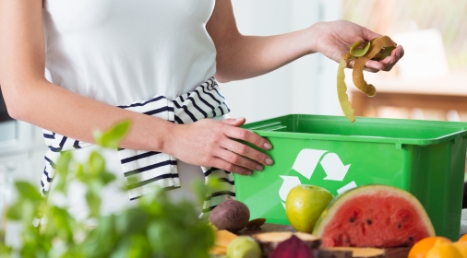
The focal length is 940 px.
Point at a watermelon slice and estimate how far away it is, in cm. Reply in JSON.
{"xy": [374, 218], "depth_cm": 143.5}
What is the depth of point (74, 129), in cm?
170.7
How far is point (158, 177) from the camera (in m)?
1.780
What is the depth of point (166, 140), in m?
1.696
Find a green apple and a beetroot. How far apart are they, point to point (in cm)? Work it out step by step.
Green apple: pixel (305, 205), depth ≈ 149.0 cm
Beetroot: pixel (230, 216), depth ≈ 150.7 cm
Gap in the image plane ≈ 12.2 cm
Depth gap = 150.7 - 149.0 = 1.7 cm
Straight-line distance = √(gap in the image plane² + depth gap²) = √(12.2² + 1.7²) = 12.3 cm
